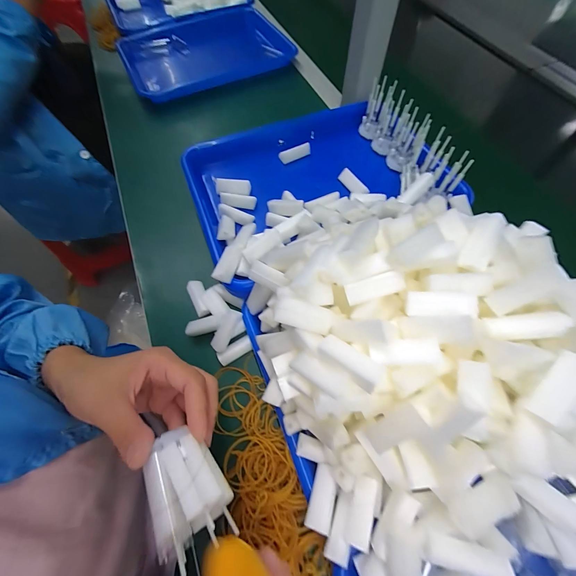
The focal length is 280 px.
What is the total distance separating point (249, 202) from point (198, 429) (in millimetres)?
274

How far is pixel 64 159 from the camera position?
0.719 meters

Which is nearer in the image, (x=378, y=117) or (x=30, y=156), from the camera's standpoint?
(x=378, y=117)

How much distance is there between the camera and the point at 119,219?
88.8cm

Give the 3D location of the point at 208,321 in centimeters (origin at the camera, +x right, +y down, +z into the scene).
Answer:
(-9.2, 3.9, 32.3)

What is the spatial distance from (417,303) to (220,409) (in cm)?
22.3

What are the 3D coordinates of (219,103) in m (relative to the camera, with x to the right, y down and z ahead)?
(-0.150, -0.406, 0.612)

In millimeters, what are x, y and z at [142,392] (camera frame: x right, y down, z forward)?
(-131, 95, 250)

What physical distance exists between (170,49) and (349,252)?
76.7cm

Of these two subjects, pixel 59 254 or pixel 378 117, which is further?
pixel 59 254

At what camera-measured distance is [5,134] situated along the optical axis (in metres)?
0.642

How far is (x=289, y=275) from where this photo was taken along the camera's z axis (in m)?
0.236

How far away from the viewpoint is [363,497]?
0.218 meters

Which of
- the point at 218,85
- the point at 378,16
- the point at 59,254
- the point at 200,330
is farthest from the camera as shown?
the point at 59,254

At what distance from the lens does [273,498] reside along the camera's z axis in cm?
24.4

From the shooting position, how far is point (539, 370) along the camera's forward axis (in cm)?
18.3

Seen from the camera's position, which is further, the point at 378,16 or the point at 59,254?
the point at 59,254

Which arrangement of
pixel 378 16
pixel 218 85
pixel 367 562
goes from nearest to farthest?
1. pixel 367 562
2. pixel 378 16
3. pixel 218 85

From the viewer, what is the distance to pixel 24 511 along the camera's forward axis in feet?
0.606

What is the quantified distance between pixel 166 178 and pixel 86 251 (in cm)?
61.0

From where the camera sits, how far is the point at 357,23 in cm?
39.2

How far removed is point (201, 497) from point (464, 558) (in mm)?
175

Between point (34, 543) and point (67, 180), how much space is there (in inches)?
33.39
